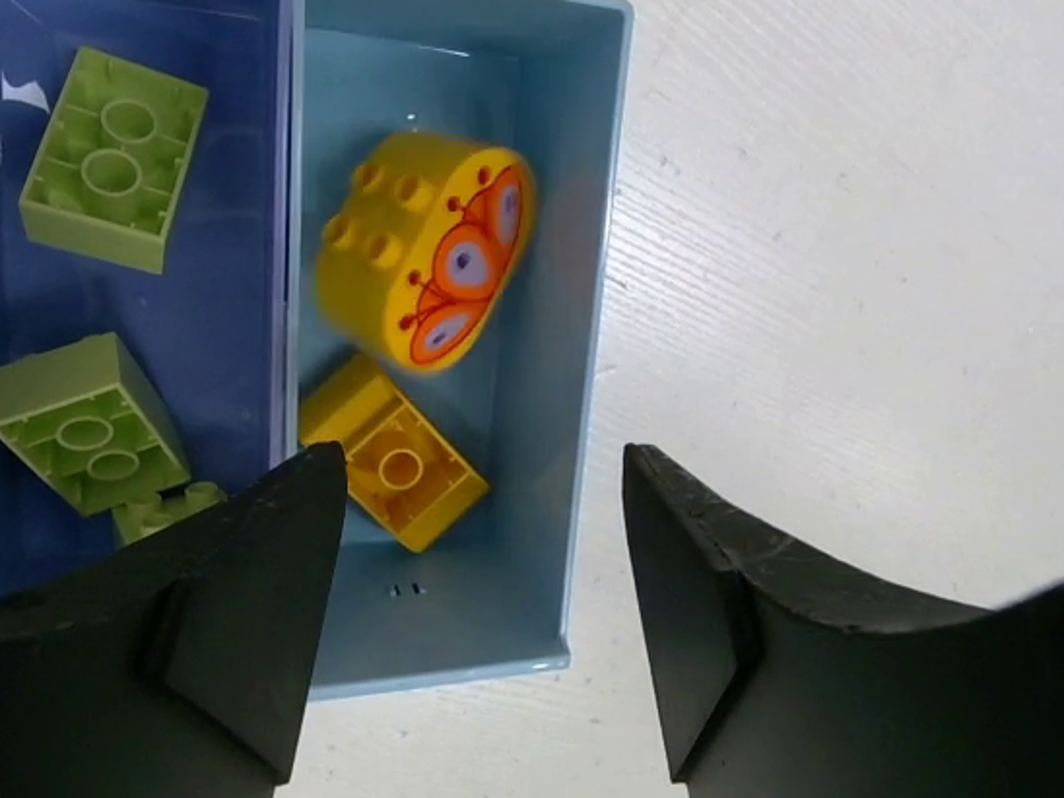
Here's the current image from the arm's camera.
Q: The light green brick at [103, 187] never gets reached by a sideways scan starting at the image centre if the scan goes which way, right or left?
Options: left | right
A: right
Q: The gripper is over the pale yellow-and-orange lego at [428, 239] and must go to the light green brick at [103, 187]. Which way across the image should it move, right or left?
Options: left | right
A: left
